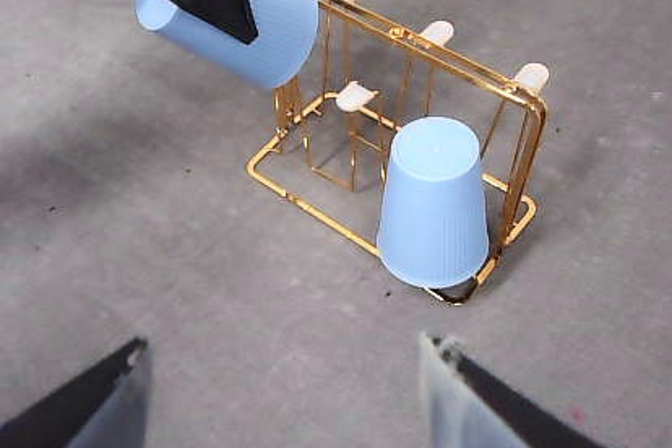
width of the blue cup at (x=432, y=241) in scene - 6.5 cm
